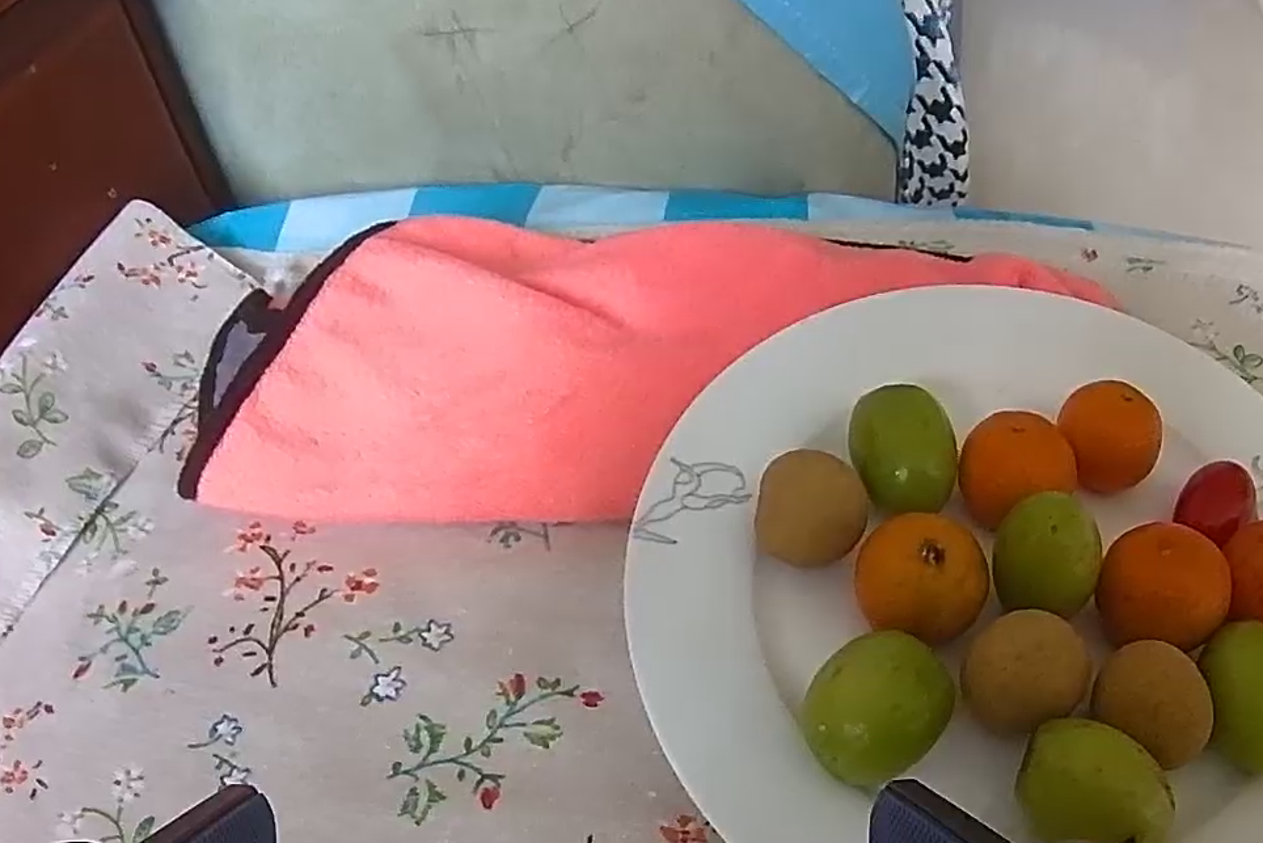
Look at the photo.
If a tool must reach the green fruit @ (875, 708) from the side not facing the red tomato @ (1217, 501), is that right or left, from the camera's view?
left
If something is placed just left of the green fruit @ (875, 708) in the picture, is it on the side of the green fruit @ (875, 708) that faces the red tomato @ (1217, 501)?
no
